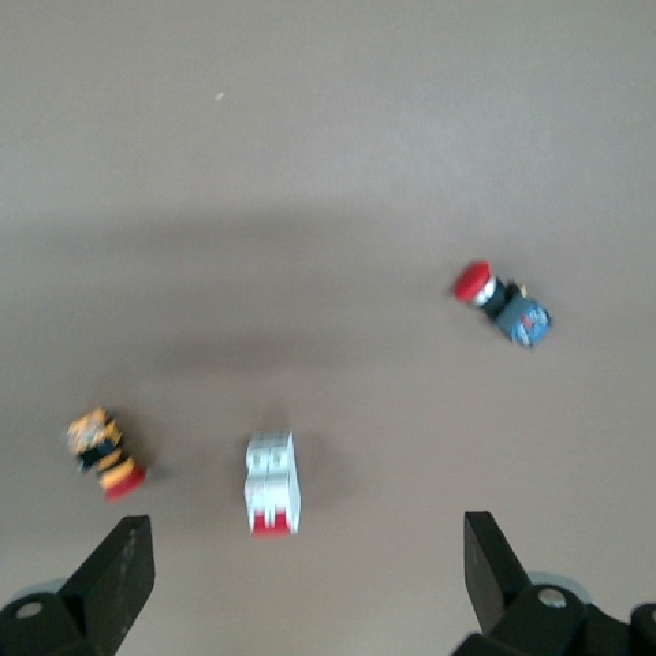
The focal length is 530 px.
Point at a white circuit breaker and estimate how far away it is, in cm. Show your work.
Position in the image: (272, 481)
Endpoints: (264, 433), (277, 534)
Apparent span = √((277 − 264)² + (534 − 433)²) = 102 px
Real span ≈ 8.9 cm
Distance from the camera = focal length × real span ÷ apparent span = 530 × 8.9 ÷ 102 = 46.2 cm
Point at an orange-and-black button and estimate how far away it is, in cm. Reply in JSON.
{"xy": [105, 451], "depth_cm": 46.0}
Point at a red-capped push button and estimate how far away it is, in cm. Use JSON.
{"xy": [504, 304], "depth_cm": 43.4}
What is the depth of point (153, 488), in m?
0.500
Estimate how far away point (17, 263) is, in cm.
44.5
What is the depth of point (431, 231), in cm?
44.1
